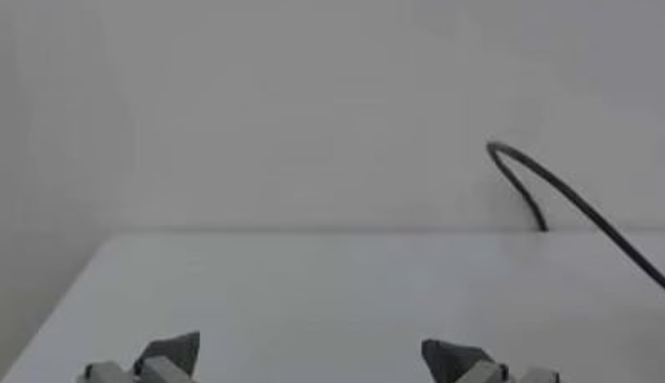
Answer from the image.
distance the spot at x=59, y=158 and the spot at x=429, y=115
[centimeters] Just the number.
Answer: 36.8
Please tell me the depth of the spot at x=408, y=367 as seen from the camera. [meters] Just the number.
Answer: 0.383
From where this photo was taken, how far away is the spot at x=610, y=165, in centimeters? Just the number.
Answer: 57.6
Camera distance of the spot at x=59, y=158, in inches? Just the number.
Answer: 21.0
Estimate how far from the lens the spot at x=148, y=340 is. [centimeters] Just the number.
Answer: 39.9
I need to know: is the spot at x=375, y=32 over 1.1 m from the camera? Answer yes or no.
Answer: No
